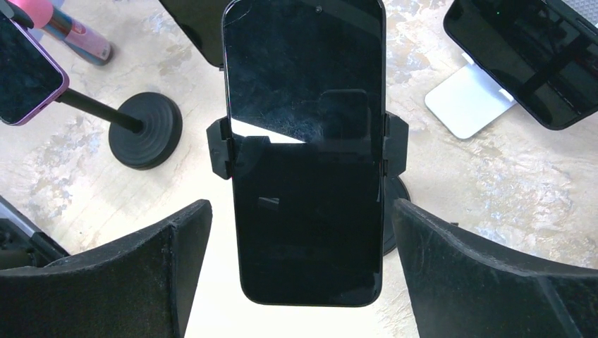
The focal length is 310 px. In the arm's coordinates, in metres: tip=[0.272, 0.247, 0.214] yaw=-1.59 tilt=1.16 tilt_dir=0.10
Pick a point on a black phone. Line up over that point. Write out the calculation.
Black phone: pixel (306, 53)
Where the gripper would land: (301, 205)
Error right in the picture ≈ 0.011 m
Error up in the picture ≈ 0.060 m
Picture right, in the arm's axes = (cos(yaw), sin(yaw)) = (cos(-1.59), sin(-1.59)) = (-0.019, -1.000)
Picture up, in the arm's axes = (-sin(yaw), cos(yaw)) = (1.000, -0.019)
Move = error right * picture right + error up * picture up = 0.011 * (-0.019, -1.000) + 0.060 * (1.000, -0.019) = (0.060, -0.012) m
New position = tip + move = (0.272, 0.247) + (0.060, -0.012) = (0.332, 0.235) m
Length of the move = sqrt(0.060^2 + (-0.012)^2) = 0.061 m
Lined up to begin with (within 0.02 m)? 0.061 >= 0.02, so no
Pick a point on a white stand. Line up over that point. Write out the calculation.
White stand: pixel (467, 101)
Where the gripper would land: (301, 205)
Error right in the picture ≈ 0.131 m
Error up in the picture ≈ 0.136 m
Picture right, in the arm's axes = (cos(yaw), sin(yaw)) = (cos(-1.59), sin(-1.59)) = (-0.019, -1.000)
Picture up, in the arm's axes = (-sin(yaw), cos(yaw)) = (1.000, -0.019)
Move = error right * picture right + error up * picture up = 0.131 * (-0.019, -1.000) + 0.136 * (1.000, -0.019) = (0.134, -0.134) m
New position = tip + move = (0.272, 0.247) + (0.134, -0.134) = (0.406, 0.113) m
Length of the move = sqrt(0.134^2 + (-0.134)^2) = 0.190 m
Lined up to begin with (within 0.02 m)? 0.190 >= 0.02, so no
